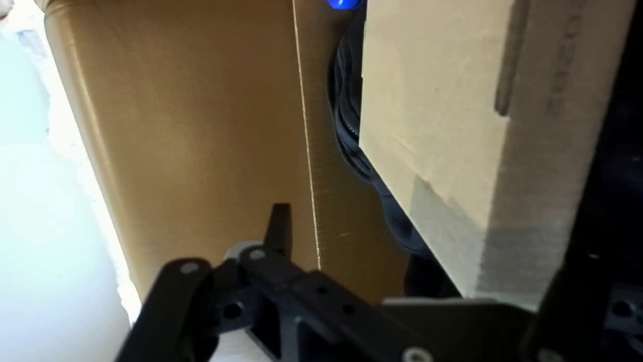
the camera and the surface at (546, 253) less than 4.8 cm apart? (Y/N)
N
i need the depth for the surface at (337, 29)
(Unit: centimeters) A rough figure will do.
It's 36 cm away.
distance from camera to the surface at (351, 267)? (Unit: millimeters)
408 mm or so.
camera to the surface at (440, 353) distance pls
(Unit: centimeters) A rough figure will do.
I'd estimate 7 cm.
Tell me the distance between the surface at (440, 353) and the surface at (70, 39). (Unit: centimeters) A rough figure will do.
Around 40 cm.
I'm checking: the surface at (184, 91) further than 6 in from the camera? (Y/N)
Y
